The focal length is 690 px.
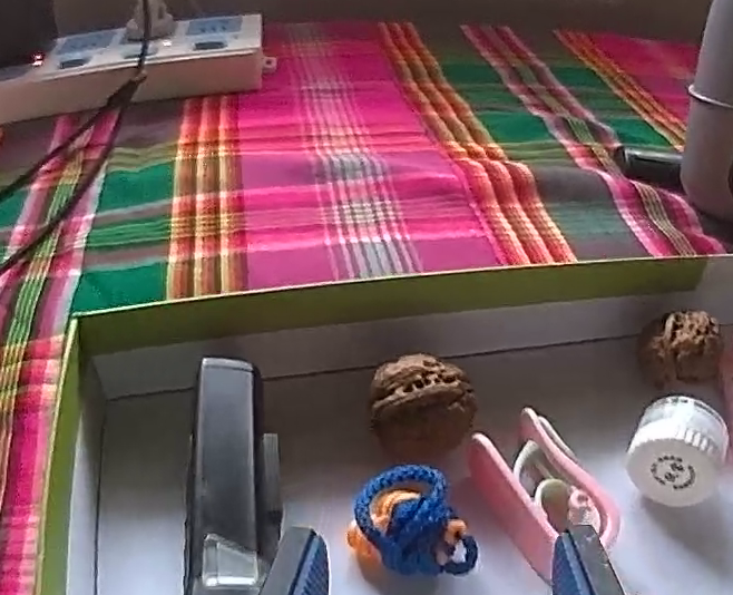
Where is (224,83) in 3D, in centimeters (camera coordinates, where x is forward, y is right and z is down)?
(37.6, -8.3, -12.4)

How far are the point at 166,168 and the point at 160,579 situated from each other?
203mm

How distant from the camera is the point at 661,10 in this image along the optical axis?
567 millimetres

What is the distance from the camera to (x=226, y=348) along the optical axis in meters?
0.200

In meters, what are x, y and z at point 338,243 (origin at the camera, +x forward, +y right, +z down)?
(0.267, -0.011, -0.021)

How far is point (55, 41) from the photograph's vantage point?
1.278 ft

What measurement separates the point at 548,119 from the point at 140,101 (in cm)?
23.2

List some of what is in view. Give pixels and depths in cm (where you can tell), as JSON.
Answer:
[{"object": "power strip", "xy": [82, 64], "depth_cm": 36.3}, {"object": "white ribbed cap", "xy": [676, 448], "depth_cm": 16.4}, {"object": "blue-and-orange cord", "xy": [410, 523]}]

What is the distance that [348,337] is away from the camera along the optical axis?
20.5cm

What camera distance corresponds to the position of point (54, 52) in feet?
1.251

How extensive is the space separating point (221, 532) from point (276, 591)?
0.162ft

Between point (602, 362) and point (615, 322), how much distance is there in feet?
0.049

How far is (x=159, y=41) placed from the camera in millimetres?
385

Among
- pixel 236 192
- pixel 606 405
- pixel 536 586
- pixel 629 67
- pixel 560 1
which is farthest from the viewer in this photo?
pixel 560 1

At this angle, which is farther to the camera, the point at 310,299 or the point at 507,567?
the point at 310,299

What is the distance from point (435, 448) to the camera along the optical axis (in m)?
0.181

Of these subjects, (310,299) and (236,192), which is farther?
(236,192)

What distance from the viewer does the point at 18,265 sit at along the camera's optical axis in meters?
0.258
